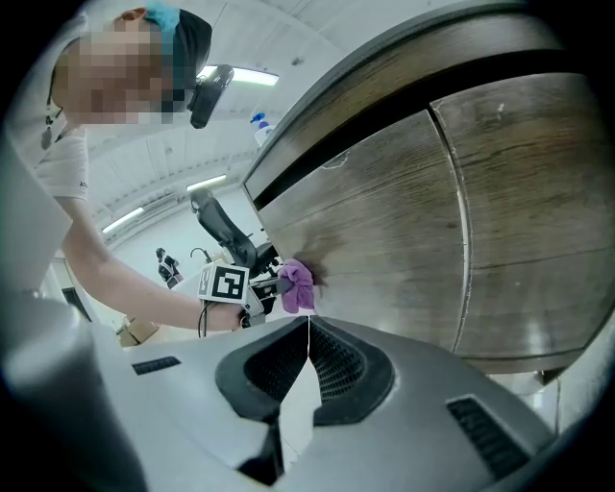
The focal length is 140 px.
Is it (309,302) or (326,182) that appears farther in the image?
(309,302)

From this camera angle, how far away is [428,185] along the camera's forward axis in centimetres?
12.7

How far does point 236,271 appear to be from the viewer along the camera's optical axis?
239mm

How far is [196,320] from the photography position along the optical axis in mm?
203

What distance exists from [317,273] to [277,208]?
17.3 cm

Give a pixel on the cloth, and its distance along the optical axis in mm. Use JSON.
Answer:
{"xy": [296, 285], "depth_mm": 339}

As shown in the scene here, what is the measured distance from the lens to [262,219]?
0.362 metres

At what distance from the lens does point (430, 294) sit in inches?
7.16

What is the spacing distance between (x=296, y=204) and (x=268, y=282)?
0.544ft

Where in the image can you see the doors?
(528, 212)

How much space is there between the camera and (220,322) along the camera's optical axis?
8.63 inches

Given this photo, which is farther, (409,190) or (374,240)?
(374,240)

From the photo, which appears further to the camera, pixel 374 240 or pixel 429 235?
pixel 374 240

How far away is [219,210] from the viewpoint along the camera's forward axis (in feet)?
2.974

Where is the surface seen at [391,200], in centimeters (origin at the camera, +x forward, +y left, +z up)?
(16.3, -10.3, 5.6)

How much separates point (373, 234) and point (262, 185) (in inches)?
9.54

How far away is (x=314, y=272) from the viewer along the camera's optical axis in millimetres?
340

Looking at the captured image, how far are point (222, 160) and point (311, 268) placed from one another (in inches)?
173.77

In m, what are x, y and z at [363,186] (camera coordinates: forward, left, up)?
(0.176, -0.072, 0.076)
